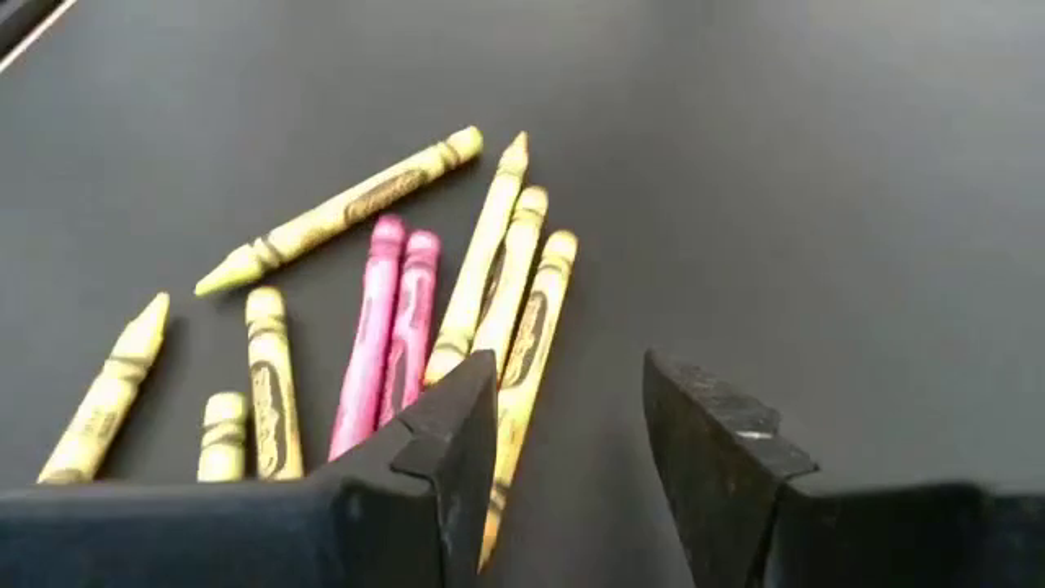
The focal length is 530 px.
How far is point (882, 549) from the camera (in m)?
0.043
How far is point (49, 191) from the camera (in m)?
0.166
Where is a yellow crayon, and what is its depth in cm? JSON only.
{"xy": [311, 229], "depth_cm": 14.8}
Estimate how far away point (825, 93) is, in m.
0.199
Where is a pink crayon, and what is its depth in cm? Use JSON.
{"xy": [361, 389], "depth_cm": 12.0}
